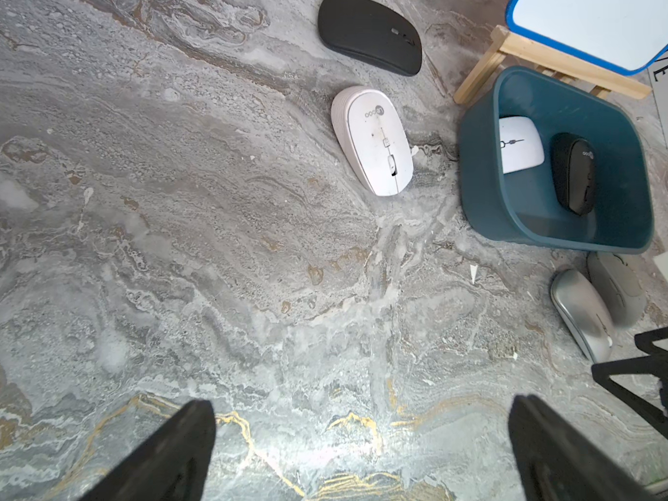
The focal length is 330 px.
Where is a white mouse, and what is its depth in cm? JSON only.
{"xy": [365, 121], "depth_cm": 27.7}
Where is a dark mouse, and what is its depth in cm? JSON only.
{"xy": [362, 29], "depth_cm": 30.5}
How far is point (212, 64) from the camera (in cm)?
25.9
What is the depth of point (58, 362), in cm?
19.3
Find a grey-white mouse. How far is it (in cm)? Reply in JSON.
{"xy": [576, 298], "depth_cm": 36.6}
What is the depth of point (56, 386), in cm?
19.0
